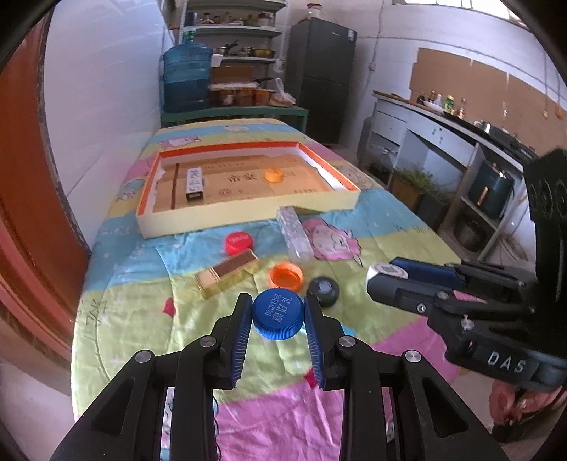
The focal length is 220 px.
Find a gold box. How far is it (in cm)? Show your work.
Pixel: (226, 277)
Edge pixels: (222, 262), (234, 285)
Size in the image = √((234 - 222)² + (285 - 262)²) = 26 px
Real size ≈ 2.4 cm
Depth = focal length · real size / size in the image = 220 · 2.4 / 26 = 20.3 cm
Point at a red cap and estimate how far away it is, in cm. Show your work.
Pixel: (239, 243)
Edge pixels: (224, 247), (252, 238)
Size in the image = √((252 - 224)² + (247 - 238)²) = 29 px
Real size ≈ 3.1 cm
Depth = focal length · real size / size in the image = 220 · 3.1 / 29 = 23.5 cm
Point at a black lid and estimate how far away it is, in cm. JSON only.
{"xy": [323, 289], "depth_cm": 19.1}
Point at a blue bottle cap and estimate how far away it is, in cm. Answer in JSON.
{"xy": [278, 314], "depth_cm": 11.5}
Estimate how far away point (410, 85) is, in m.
1.319
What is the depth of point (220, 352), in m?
0.075
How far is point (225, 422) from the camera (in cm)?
10.9
